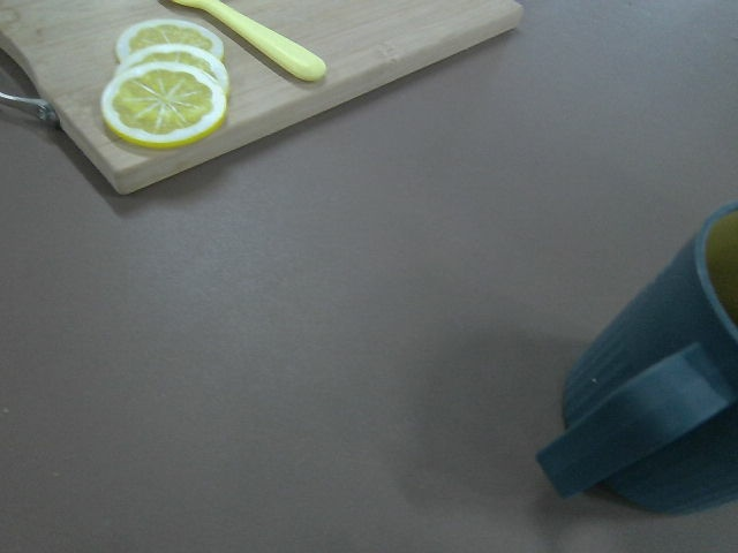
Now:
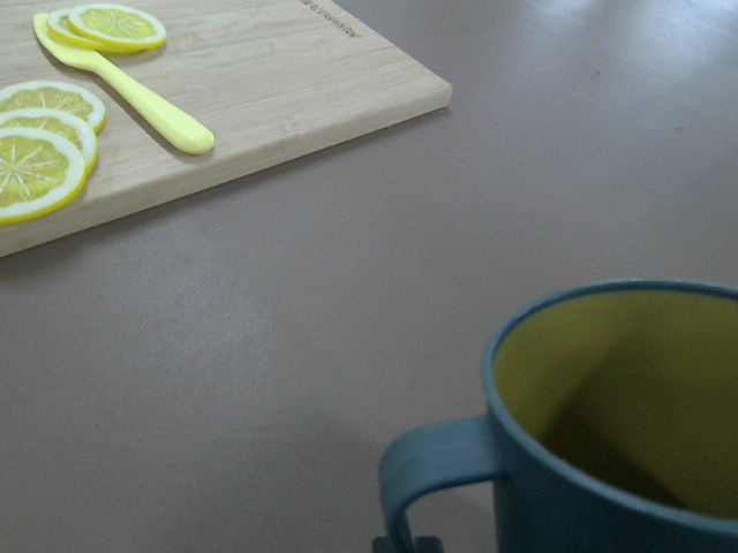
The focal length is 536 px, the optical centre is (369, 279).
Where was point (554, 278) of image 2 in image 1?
[639, 182]
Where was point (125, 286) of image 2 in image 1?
[272, 200]
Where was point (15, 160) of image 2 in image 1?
[165, 92]
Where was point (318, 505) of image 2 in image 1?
[472, 369]
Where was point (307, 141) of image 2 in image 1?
[401, 65]
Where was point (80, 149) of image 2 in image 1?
[216, 79]
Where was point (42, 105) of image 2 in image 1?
[166, 41]
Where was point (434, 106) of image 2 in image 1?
[507, 27]
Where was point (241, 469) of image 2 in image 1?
[404, 343]
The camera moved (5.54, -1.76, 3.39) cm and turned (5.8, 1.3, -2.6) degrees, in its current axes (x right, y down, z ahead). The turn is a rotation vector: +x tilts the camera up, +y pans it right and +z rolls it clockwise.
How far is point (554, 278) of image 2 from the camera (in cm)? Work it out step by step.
Same point in image 1: (639, 182)
Lens distortion: small
Without the rotation = (639, 182) rotated by (-5.8, -1.3, 2.6) degrees = (624, 250)
Disparity in x = 624 - 554 = 70 px
Pixels from centre = 624 - 369 = 255 px
Depth = (focal length · move right - pixels from centre · move ahead) / disparity = (536 · 5.54 - 255 · 3.39) / 70 = (2969.44 - 864.45) / 70 = 2104.99 / 70 = 30.1 cm
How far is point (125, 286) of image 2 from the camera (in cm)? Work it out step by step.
Same point in image 1: (272, 200)
Lens distortion: small
Without the rotation = (272, 200) rotated by (-5.8, -1.3, 2.6) degrees = (263, 250)
Disparity in x = 263 - 125 = 138 px
Pixels from centre = 263 - 369 = -106 px
Depth = (focal length · move right - pixels from centre · move ahead) / disparity = (536 · 5.54 - (-106) · 3.39) / 138 = (2969.44 - (-359.34)) / 138 = 3328.78 / 138 = 24.1 cm
